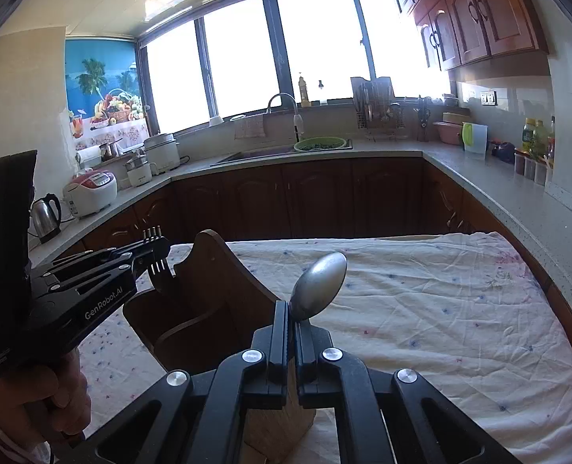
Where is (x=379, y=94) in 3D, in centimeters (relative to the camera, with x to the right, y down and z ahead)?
(55.1, -82.4, 121.3)

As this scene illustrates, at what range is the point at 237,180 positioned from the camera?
1299 millimetres

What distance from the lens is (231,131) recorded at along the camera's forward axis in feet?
5.683

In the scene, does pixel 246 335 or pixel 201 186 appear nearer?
pixel 246 335

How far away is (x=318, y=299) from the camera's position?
0.102 meters

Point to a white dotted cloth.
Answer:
[421, 309]

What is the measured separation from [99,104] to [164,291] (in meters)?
2.113

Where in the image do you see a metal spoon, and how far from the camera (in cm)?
(320, 286), 10.3 cm

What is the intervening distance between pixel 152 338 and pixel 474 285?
16.51 inches

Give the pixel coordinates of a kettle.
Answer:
[46, 218]

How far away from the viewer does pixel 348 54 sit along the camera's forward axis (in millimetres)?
1422

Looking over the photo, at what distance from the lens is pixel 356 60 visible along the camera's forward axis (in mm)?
1433

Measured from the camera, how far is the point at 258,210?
1362mm

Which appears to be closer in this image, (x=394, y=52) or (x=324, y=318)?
(x=324, y=318)

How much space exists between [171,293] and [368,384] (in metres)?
0.187

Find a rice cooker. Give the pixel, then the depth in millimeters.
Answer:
(92, 191), 900 millimeters

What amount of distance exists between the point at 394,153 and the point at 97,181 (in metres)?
1.464

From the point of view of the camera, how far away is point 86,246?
0.815 m

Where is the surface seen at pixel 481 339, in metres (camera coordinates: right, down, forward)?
(0.241, 0.128, 0.205)

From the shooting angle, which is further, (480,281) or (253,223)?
(253,223)

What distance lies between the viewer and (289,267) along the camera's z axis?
16.51 inches
